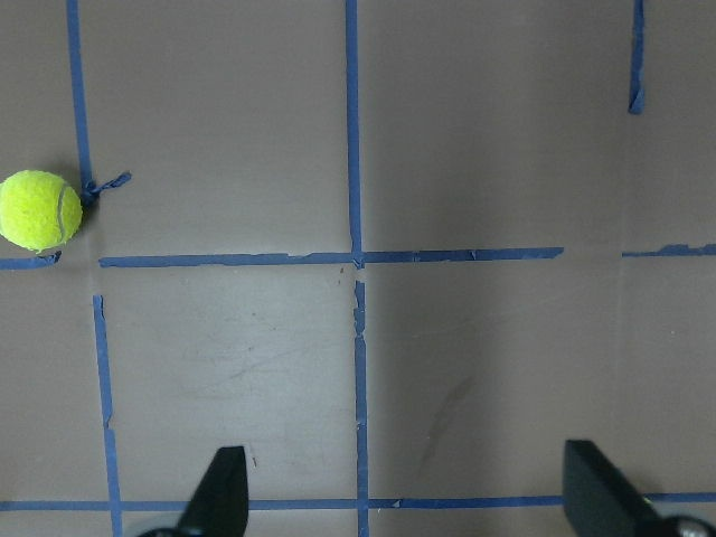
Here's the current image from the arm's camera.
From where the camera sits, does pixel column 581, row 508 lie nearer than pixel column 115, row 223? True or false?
true
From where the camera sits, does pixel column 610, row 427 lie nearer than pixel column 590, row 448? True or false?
false
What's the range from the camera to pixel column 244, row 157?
45.8 centimetres
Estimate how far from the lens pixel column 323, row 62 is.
44.6 centimetres
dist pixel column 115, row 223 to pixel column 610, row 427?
49.6 centimetres
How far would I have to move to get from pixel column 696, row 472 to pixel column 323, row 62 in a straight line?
51.7 centimetres
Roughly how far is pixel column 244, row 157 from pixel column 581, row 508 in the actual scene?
39.6 centimetres
